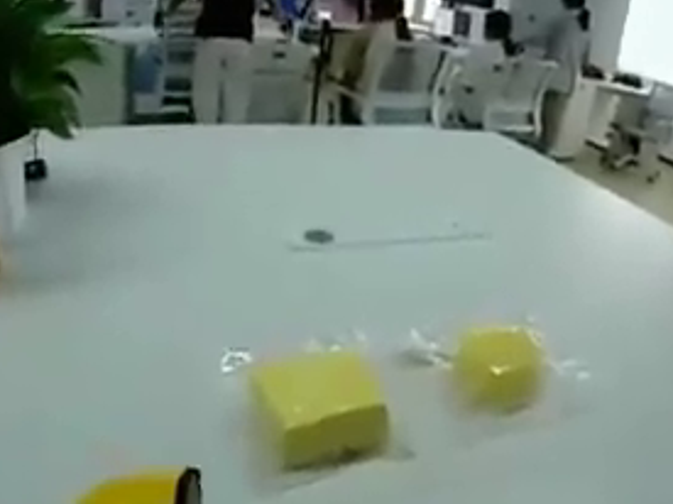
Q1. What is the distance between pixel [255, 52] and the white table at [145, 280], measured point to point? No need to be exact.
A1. 2.75 meters

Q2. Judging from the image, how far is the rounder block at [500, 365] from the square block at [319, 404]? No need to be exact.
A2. 0.16 meters

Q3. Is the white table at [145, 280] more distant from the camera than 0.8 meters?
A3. no

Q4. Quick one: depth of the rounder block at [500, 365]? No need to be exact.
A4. 0.42 meters

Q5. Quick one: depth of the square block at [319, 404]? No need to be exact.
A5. 0.36 meters

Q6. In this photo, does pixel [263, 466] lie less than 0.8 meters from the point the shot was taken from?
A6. yes

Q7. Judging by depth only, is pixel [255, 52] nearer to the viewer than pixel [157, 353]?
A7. no

